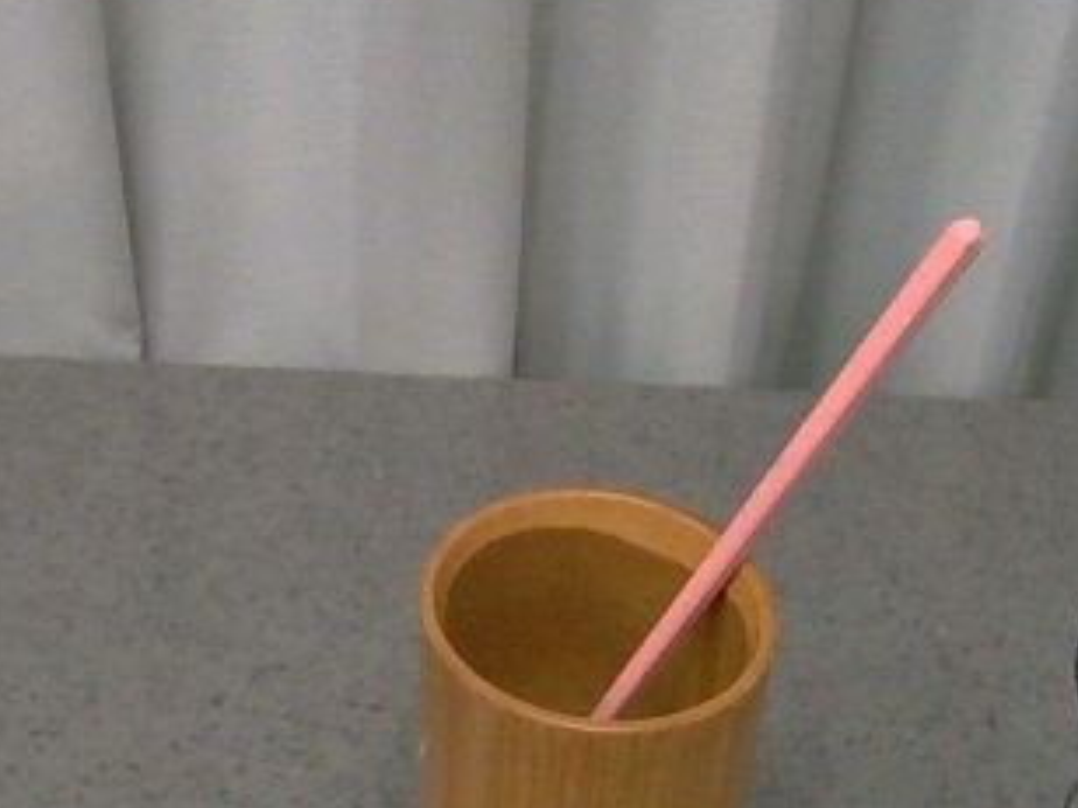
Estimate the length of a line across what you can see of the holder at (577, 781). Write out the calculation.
Real span ≈ 7.5 cm
Edges: (425, 781), (750, 781)
Span in pixels = 750 − 425 = 325 px
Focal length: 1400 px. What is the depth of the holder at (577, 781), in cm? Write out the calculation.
Depth = focal length × real span / span in pixels = 1400 × 7.5 / 325 = 32.3 cm
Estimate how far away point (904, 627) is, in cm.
49.8
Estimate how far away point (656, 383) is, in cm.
66.1
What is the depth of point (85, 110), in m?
0.585
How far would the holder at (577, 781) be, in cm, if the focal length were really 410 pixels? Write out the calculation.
Depth = focal length × real span / span in pixels = 410 × 7.5 / 325 = 9.5 cm
